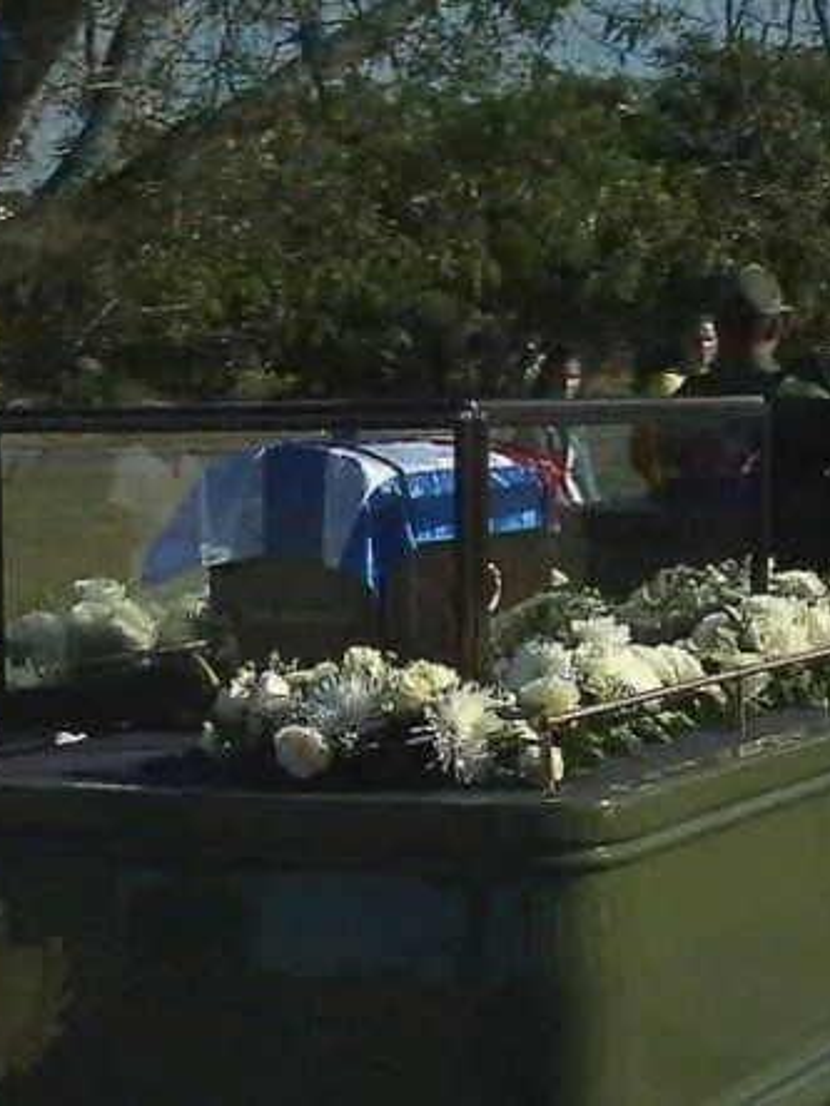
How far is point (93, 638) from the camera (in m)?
5.82
